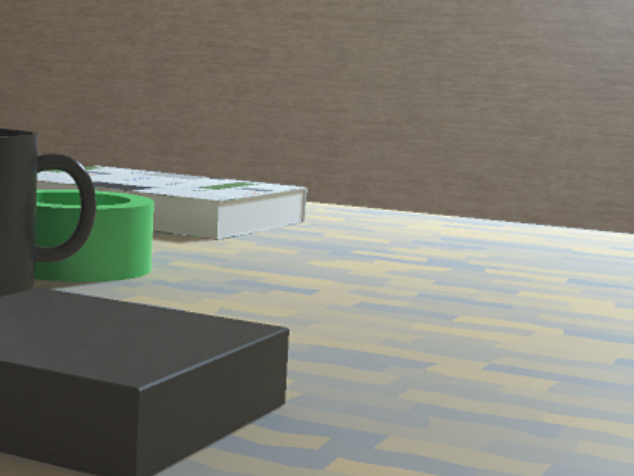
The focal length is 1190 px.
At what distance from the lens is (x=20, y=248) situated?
0.691m

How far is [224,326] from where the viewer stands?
50.5 centimetres

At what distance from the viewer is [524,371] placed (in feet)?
1.992

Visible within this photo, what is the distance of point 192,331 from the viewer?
1.616ft

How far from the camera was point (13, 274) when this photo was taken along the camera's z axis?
688 mm

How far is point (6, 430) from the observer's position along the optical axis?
1.400 ft

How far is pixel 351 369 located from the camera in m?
0.586

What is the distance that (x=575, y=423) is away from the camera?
522 mm
